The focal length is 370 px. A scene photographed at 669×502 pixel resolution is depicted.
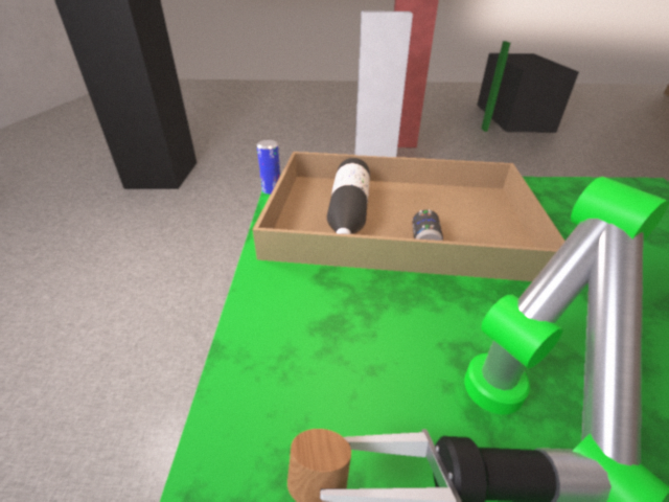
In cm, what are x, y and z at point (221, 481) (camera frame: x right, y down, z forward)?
(-13.3, 27.1, 43.7)

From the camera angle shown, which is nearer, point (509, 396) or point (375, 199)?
point (509, 396)

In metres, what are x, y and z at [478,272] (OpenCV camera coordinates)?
(0.282, 0.042, 0.729)

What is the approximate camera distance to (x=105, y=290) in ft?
5.502

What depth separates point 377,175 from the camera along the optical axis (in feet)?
3.448

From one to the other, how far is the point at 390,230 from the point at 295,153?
0.373 metres

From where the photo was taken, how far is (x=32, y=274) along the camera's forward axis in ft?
5.766

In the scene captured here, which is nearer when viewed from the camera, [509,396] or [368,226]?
[509,396]

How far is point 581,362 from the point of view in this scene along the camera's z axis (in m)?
0.577

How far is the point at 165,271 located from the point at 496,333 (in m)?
1.671

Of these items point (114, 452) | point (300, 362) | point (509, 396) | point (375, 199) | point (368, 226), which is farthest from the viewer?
point (114, 452)

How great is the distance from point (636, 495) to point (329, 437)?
10.96 inches

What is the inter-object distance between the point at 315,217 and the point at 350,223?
0.157 metres

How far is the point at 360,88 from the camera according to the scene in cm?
201.5

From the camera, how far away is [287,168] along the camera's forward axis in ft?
3.146

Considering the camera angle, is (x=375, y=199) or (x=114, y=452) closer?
(x=375, y=199)

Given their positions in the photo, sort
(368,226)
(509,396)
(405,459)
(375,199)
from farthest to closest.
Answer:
(375,199) > (368,226) > (509,396) > (405,459)

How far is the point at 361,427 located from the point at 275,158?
0.675 meters

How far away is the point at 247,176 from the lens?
2.623m

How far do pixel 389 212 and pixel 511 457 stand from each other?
0.644 m

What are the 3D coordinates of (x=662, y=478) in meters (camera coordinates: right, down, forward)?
(0.393, 0.272, 0.445)

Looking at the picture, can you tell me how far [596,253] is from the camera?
0.415 meters

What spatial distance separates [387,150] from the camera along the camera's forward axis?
2.224 metres
